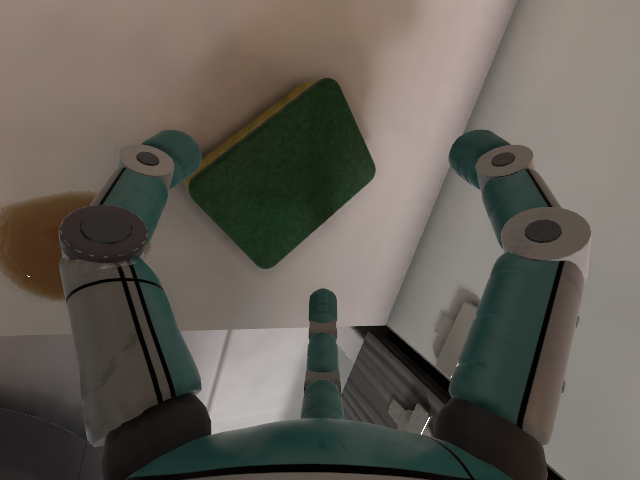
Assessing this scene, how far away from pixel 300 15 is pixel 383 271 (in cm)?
19.8

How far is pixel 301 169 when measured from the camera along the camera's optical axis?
151mm

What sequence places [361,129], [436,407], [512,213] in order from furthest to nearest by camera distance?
1. [436,407]
2. [361,129]
3. [512,213]

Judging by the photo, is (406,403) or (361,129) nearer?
(361,129)

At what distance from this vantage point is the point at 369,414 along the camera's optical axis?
0.28 metres

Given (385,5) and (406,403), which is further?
(406,403)

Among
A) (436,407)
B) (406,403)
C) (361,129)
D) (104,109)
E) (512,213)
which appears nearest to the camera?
(512,213)

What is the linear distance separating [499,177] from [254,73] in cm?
13.7

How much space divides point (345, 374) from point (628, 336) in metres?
0.49

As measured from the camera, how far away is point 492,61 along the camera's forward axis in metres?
0.23

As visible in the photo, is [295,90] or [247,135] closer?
[247,135]

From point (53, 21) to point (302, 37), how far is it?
0.363 feet

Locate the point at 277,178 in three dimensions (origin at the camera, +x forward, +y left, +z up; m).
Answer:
(0.146, 0.022, 0.032)

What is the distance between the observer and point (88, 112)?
12.6 centimetres

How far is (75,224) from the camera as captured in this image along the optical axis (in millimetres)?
56

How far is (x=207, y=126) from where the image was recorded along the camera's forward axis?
151 mm

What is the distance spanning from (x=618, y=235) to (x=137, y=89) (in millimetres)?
266

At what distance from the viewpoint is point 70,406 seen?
0.33 m

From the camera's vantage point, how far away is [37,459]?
26.3 cm

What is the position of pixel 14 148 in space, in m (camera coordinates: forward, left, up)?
(0.119, 0.130, 0.039)

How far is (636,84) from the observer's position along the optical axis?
16.2 cm

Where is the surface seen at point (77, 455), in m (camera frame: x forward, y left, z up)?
(0.301, 0.261, -0.232)

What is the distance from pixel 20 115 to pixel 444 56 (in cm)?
25.2
